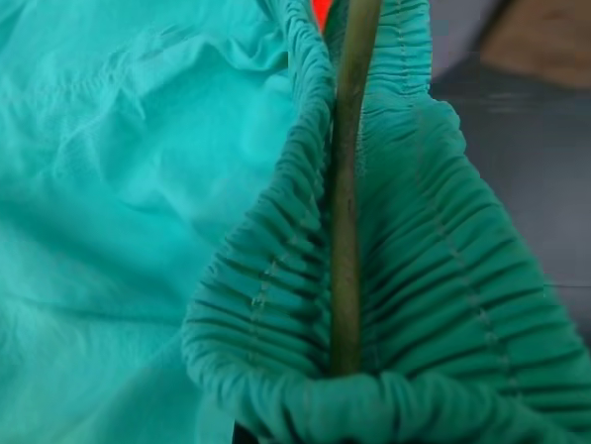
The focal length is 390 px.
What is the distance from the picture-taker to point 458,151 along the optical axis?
86 millimetres

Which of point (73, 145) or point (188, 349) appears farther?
point (73, 145)

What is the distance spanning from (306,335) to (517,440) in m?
0.037

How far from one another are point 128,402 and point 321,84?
0.393 feet

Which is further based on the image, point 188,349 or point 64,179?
point 64,179

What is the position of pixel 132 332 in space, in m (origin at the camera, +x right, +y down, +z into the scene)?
(-0.060, 0.040, 0.140)

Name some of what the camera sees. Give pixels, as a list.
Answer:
- wire hanger (344, 187)

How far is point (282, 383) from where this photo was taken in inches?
2.41

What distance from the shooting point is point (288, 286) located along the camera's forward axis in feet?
0.250

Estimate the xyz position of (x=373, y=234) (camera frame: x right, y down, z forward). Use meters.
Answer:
(0.017, 0.003, 0.086)

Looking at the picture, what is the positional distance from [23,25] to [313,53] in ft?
0.598

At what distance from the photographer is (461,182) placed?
8.3 cm

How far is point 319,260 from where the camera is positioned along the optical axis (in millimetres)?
80

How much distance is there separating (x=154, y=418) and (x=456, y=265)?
115 mm

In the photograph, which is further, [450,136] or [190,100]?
[190,100]

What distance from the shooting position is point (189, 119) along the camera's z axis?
6.01 inches

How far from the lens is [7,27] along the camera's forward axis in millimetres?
202

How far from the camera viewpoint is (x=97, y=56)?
0.175m
